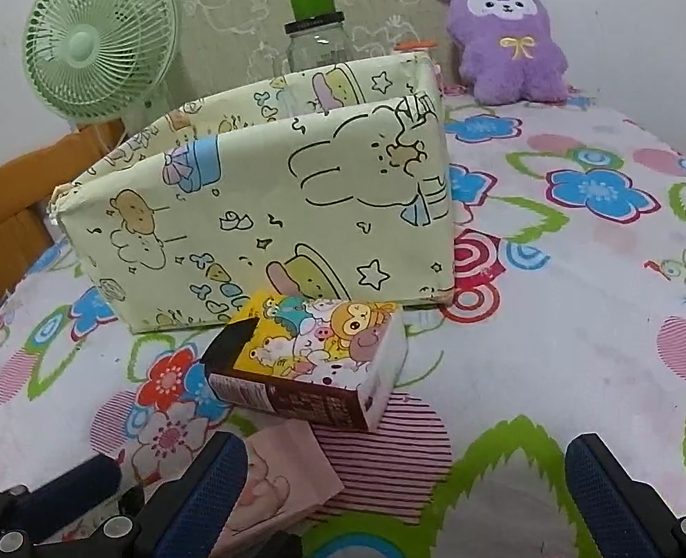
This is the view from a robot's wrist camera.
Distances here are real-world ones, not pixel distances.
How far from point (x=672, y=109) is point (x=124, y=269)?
Close to 80.6 centimetres.
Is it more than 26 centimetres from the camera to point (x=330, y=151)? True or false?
false
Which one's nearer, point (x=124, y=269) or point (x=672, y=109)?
Looks like point (x=124, y=269).
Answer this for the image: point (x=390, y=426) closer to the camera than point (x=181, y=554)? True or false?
false
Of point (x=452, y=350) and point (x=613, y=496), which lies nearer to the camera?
It's point (x=613, y=496).
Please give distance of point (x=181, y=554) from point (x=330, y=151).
Best guess: 13.2 centimetres.
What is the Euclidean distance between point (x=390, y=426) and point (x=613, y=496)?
8.9 centimetres
